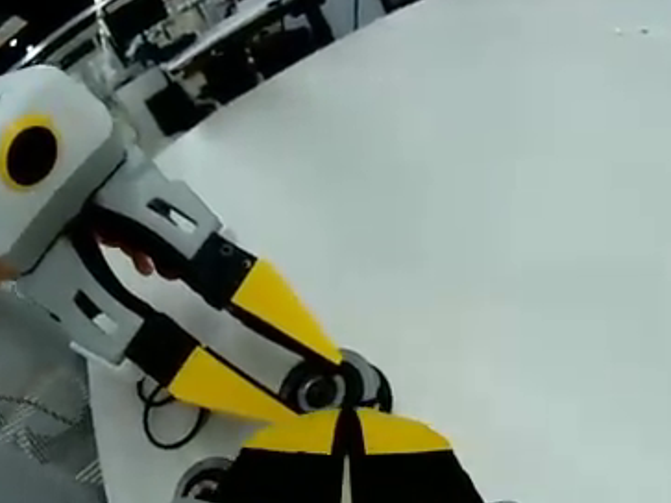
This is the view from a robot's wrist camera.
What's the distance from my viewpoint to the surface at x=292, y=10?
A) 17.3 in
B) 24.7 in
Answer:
B) 24.7 in
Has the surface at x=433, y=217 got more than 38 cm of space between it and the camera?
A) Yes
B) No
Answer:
B) No
